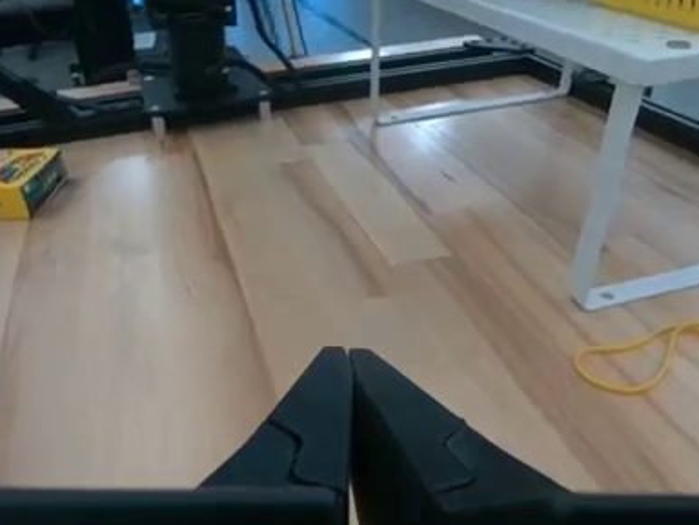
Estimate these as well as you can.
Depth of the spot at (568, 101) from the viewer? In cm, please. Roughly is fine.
62
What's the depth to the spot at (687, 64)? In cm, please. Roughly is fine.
26
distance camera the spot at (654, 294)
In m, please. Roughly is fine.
0.35
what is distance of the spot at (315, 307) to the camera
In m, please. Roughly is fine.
0.34
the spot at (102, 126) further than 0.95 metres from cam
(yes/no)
no
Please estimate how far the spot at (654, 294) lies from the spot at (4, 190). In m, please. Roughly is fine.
0.44
